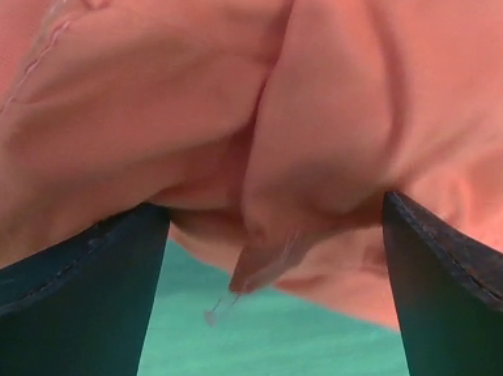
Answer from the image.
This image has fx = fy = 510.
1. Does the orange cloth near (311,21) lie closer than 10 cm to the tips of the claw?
yes
